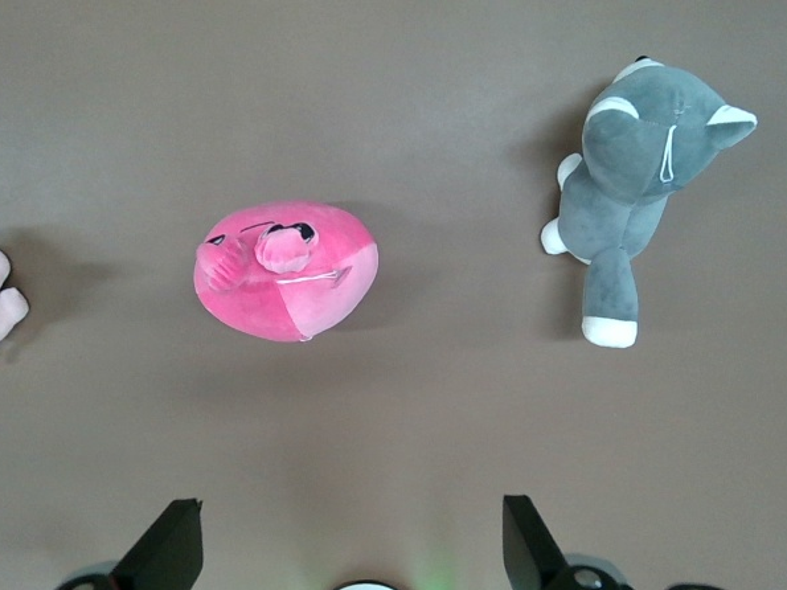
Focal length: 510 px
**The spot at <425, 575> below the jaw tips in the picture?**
Yes.

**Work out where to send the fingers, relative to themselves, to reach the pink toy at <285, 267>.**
7.2 centimeters left / 7.2 centimeters up / 27.6 centimeters forward.

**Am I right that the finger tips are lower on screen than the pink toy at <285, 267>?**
Yes.

